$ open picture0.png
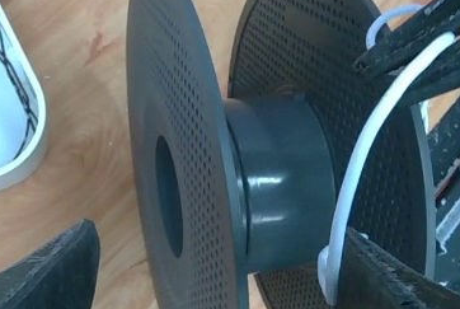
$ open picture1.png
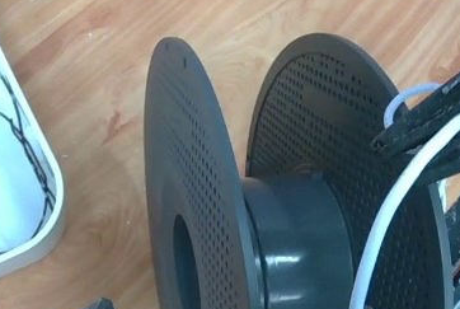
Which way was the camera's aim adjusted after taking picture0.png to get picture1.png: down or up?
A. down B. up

B

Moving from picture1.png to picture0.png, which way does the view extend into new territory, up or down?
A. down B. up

A

